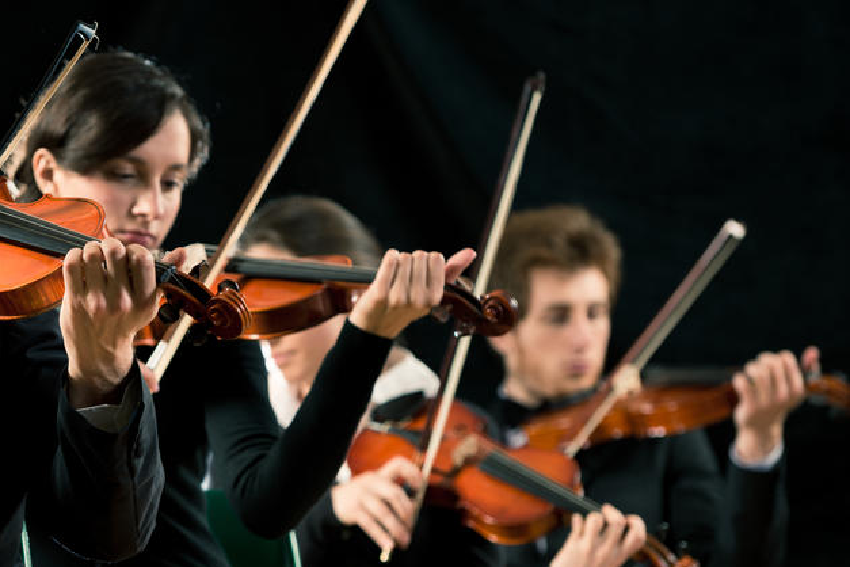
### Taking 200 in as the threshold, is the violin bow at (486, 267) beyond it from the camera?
No.

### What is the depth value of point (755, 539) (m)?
Its depth is about 3.226 m.

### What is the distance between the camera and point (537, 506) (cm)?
307.8 cm.

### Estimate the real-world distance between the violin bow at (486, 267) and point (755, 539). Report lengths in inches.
Close to 28.5 in.

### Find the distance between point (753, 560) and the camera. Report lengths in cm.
323.4 cm.

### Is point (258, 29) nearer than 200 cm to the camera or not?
No.

